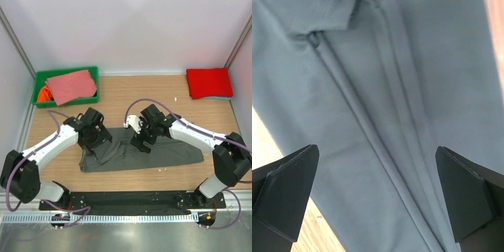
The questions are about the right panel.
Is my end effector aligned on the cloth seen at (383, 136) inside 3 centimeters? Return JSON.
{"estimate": false}
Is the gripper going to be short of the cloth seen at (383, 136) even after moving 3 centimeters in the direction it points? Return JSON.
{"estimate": true}
